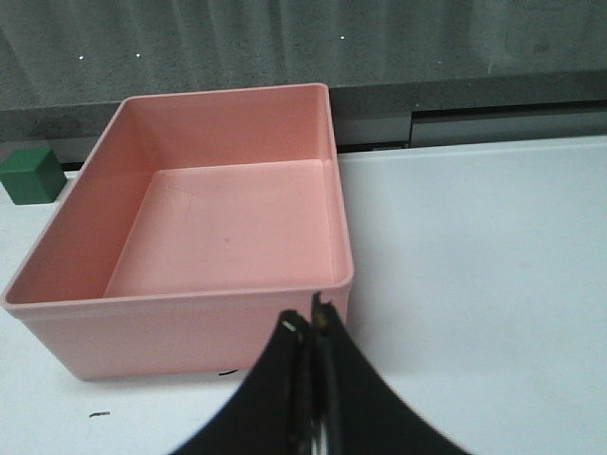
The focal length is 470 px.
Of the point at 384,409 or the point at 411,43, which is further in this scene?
the point at 411,43

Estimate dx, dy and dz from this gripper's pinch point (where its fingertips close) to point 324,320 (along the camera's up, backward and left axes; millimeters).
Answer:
(9, 13, -2)

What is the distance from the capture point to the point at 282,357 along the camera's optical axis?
0.289 ft

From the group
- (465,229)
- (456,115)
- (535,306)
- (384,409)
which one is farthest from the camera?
(456,115)

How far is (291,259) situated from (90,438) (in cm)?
22.2

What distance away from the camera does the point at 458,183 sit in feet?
1.78

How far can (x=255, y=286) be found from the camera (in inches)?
17.26

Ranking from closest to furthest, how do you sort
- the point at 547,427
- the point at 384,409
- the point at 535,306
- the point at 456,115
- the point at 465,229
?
the point at 384,409, the point at 547,427, the point at 535,306, the point at 465,229, the point at 456,115

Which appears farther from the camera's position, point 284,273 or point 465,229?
point 465,229

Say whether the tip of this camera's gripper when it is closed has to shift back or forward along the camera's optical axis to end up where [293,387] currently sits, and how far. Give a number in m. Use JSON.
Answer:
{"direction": "back", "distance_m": 0.037}

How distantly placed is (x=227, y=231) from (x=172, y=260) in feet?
0.21

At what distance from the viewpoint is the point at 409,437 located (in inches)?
2.53

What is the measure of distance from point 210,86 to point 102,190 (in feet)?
0.64

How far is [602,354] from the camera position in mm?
363

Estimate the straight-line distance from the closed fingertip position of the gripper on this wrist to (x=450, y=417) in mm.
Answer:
265

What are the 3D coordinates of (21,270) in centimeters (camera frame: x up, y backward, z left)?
(-3.8, -33.4, 19.8)

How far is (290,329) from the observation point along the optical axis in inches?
3.92

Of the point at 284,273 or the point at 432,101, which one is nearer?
the point at 284,273

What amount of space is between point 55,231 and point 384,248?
0.969ft

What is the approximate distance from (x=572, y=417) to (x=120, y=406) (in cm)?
32.7

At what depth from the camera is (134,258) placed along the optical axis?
478 mm

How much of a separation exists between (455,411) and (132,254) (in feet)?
1.10

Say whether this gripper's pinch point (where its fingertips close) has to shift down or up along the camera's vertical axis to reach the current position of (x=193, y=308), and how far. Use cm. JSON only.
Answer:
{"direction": "down", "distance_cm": 3.0}

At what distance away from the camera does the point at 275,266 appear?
1.496 feet

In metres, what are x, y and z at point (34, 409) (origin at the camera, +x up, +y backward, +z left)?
(-0.148, -0.361, 0.204)

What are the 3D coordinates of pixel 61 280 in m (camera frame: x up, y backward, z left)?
(-0.051, -0.378, 0.192)

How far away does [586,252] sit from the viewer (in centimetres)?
44.5
